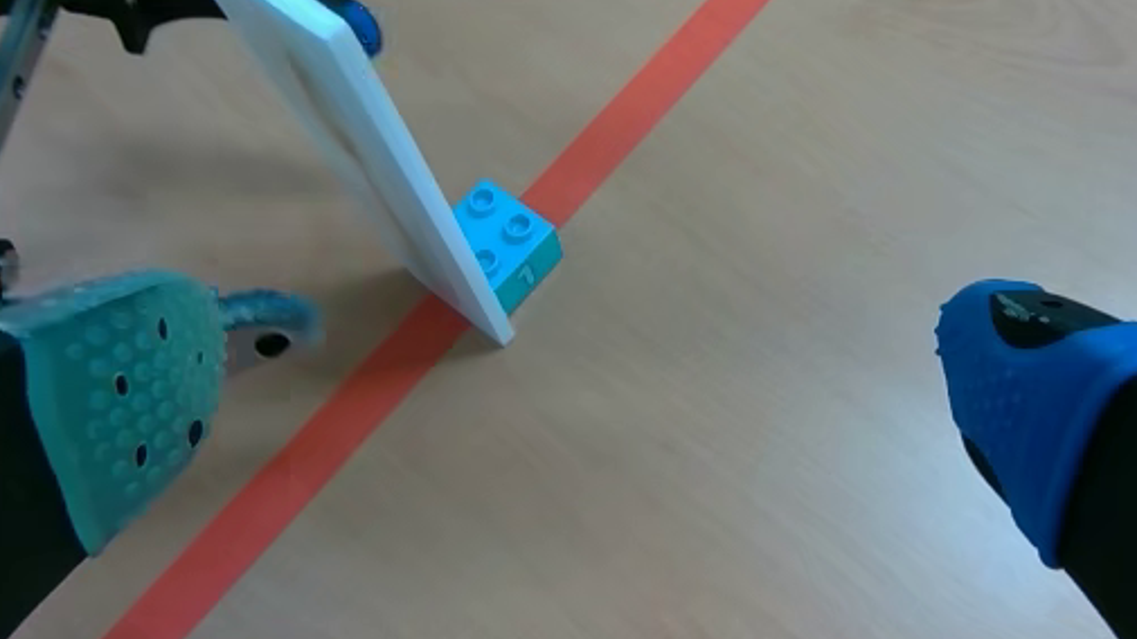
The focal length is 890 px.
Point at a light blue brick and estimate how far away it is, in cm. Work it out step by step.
Position in the image: (518, 248)
Edge pixels: (461, 200), (541, 279)
Apparent size = sqrt((541 - 461)^2 + (279 - 200)^2) = 112 px
Actual size ≈ 3.7 cm
Distance from the camera = focal length * actual size / apparent size = 890 * 3.7 / 112 = 29.4 cm
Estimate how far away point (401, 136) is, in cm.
19.4
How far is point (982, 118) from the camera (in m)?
0.31
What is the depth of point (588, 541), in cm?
26.4
